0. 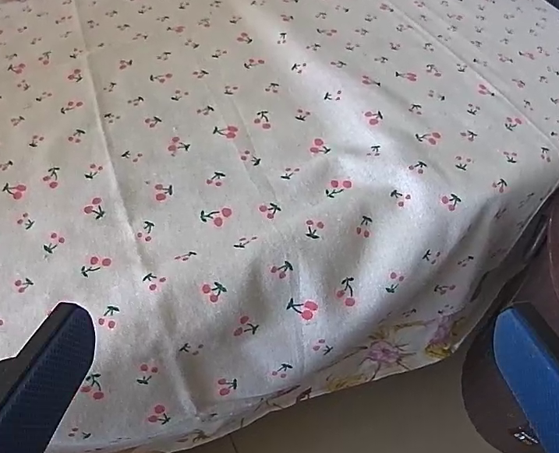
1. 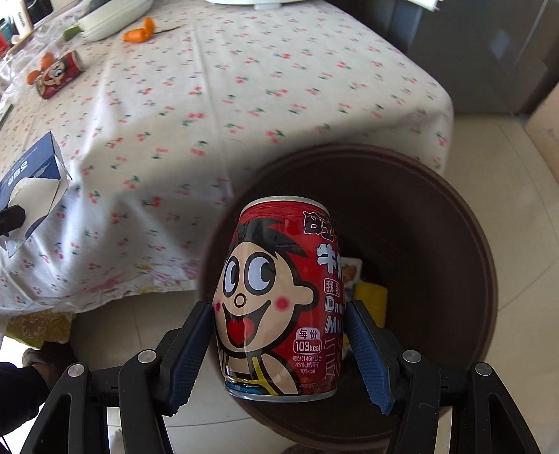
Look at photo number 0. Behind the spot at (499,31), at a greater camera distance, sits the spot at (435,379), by 5.3 inches.
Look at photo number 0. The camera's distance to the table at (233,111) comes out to 13.0 inches.
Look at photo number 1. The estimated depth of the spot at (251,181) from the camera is 7.4 inches.
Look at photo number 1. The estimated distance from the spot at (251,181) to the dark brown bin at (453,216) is 7.1 inches.
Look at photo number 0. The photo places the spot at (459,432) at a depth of 19.9 inches.
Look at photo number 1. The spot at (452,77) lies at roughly 15.2 inches from the camera.
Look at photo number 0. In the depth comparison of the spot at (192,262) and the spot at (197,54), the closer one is the spot at (192,262).
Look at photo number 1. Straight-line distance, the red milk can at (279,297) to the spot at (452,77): 24.7 inches.
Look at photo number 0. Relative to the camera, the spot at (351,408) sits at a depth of 20.7 inches.
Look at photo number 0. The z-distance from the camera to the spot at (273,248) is 10.1 inches.
